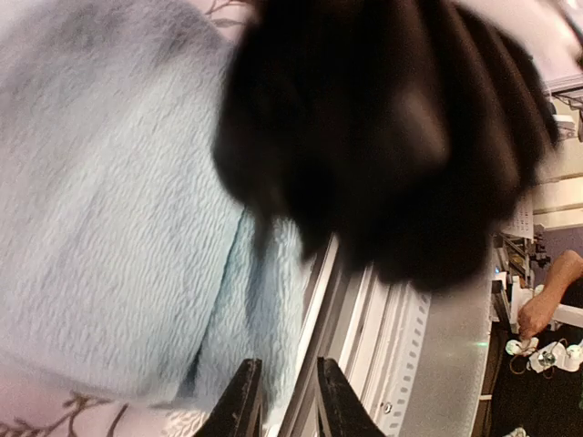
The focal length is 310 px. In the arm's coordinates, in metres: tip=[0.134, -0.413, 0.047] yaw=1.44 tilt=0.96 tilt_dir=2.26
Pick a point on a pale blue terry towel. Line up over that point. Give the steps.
Pale blue terry towel: pixel (132, 279)
Where the gripper would land: (271, 365)
Gap right in the image ≈ -0.045 m
Gap up in the image ≈ 0.029 m
Image right, in the arm's axes = (cos(yaw), sin(yaw)) = (cos(1.44), sin(1.44)) = (0.130, 0.991)
Image up, in the arm's axes = (-sin(yaw), cos(yaw)) = (-0.991, 0.130)
Move = gap right * image right + gap up * image up = -0.045 * (0.130, 0.991) + 0.029 * (-0.991, 0.130) = (-0.035, -0.041) m
New position = tip + move = (0.134, -0.413) + (-0.035, -0.041) = (0.099, -0.454) m
Length of the move = sqrt((-0.035)^2 + (-0.041)^2) = 0.054 m
Lined up already (within 0.02 m)? 0.054 >= 0.02, so no
